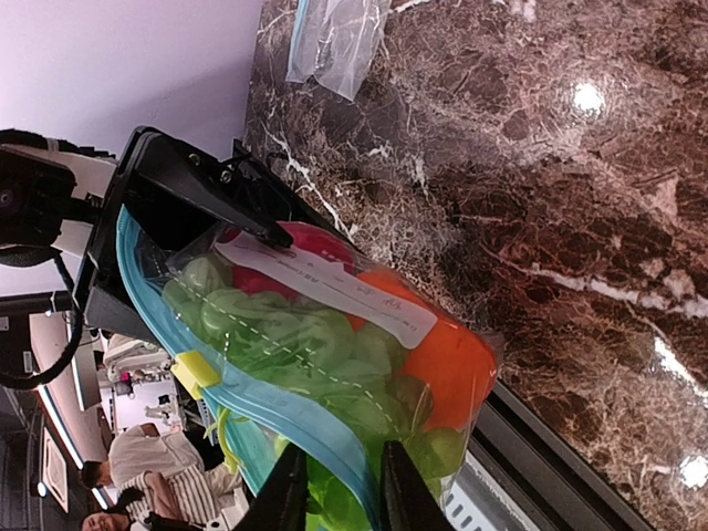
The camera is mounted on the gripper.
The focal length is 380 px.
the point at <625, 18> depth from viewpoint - 10.7 centimeters.
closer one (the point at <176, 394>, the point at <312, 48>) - The point at <312, 48>.
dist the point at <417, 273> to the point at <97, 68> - 57.4 centimeters.
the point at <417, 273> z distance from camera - 25.2 centimeters.
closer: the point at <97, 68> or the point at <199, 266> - The point at <199, 266>.
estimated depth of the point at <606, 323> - 13.9 centimeters.
